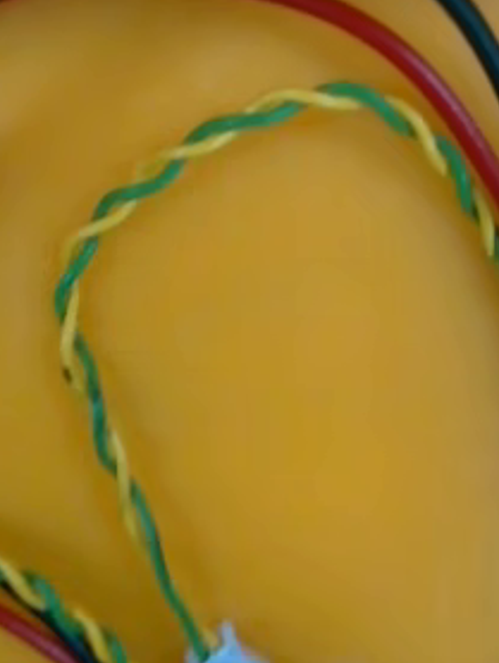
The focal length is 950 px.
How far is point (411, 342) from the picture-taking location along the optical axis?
8.6 cm

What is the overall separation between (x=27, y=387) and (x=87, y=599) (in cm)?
2.3

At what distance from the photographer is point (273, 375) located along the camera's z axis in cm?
8.6

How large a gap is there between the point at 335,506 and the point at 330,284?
0.072 ft

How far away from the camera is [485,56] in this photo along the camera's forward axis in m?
0.073

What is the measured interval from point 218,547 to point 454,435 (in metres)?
0.025

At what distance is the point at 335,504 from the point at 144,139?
0.126 ft

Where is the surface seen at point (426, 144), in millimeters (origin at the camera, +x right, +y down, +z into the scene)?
(14, -15, 77)

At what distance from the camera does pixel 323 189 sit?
0.265 ft

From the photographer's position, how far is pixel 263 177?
0.263 feet

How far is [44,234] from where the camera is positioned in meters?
0.080

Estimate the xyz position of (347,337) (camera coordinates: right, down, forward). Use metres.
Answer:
(0.009, 0.001, 0.085)

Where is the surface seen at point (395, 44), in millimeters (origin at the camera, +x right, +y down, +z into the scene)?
(11, -22, 74)

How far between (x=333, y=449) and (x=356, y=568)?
0.53 inches

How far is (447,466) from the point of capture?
0.090 m

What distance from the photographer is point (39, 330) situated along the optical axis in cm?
8.3

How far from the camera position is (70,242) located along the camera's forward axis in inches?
3.13

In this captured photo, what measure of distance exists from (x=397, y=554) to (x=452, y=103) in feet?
0.142
